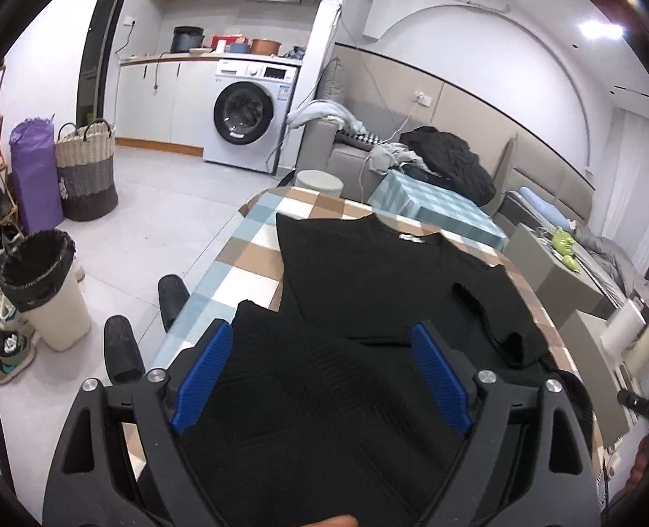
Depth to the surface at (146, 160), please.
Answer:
In this image, the depth of the surface at (146, 160) is roughly 1.80 meters.
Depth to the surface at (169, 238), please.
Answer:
In this image, the depth of the surface at (169, 238) is roughly 1.14 meters.
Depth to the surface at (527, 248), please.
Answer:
In this image, the depth of the surface at (527, 248) is roughly 0.88 meters.
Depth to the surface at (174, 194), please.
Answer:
In this image, the depth of the surface at (174, 194) is roughly 1.48 meters.
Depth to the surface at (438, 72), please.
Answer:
In this image, the depth of the surface at (438, 72) is roughly 2.03 meters.
